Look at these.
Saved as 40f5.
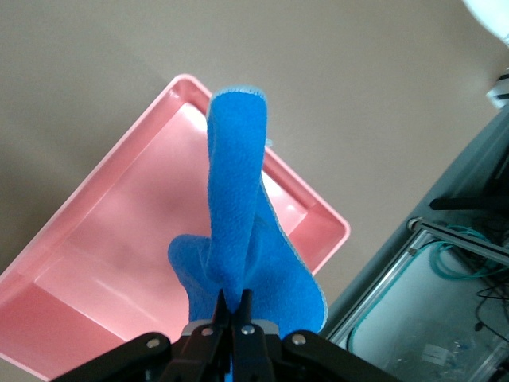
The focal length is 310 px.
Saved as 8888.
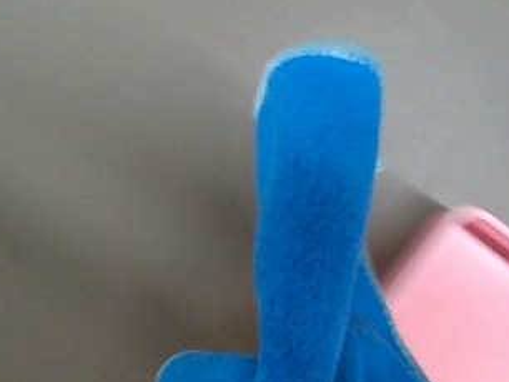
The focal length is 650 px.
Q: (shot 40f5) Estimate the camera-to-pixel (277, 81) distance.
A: Estimated at 39.3 cm.
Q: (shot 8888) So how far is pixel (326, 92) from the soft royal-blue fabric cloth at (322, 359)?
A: Somewhere around 6.0 cm.
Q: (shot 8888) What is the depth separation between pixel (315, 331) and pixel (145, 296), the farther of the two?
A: Roughly 32.8 cm.
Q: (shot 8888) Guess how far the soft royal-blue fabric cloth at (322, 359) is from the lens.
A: The depth is 13.5 cm.
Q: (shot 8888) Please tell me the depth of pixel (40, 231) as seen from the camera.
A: Around 46.9 cm.
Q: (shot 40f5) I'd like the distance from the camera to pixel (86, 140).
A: The depth is 36.3 cm.
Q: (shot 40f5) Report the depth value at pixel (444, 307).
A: 139.3 cm or so.
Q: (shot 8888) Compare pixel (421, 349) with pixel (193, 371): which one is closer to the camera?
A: Pixel (193, 371) is nearer the lens.
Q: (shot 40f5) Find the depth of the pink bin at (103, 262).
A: Close to 38.8 cm.
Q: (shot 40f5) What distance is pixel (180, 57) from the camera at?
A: Pixel (180, 57) sits about 36.7 cm away.
